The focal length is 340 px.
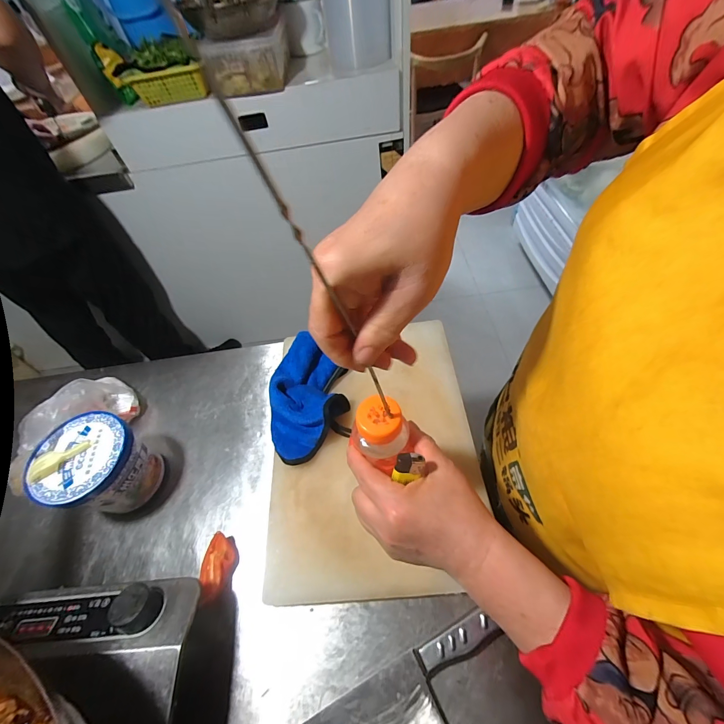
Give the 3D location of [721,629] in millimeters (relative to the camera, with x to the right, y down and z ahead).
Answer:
(134, 100, 126)

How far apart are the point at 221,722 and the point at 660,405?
1.592 feet

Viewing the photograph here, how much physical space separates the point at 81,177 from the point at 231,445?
1.044 m

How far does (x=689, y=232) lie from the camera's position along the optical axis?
16.4 cm

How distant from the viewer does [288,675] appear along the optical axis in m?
0.362

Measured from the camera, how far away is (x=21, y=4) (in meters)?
0.761

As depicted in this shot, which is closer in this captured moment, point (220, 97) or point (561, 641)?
point (561, 641)

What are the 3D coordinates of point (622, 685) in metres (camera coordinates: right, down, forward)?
(0.148, 0.184, 0.193)

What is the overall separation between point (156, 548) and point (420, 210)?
517 millimetres

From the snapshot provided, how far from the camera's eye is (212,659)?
0.368 m

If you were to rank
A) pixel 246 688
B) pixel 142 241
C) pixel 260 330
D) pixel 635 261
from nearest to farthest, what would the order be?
pixel 635 261 < pixel 246 688 < pixel 142 241 < pixel 260 330

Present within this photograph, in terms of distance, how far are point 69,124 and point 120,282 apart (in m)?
0.494

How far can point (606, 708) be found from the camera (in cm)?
19.0

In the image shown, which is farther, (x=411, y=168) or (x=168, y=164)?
(x=168, y=164)

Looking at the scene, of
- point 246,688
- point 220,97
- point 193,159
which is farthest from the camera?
point 193,159

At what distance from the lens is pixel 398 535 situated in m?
0.259

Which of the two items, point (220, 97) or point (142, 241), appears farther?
point (142, 241)

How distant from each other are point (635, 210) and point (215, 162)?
45.71 inches

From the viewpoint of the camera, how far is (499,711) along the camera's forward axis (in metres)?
0.328

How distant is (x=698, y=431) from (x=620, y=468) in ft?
0.110

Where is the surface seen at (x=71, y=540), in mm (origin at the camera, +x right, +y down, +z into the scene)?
(-400, 245, 465)

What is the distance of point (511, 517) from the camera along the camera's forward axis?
392 mm

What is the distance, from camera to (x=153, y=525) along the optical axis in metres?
0.463
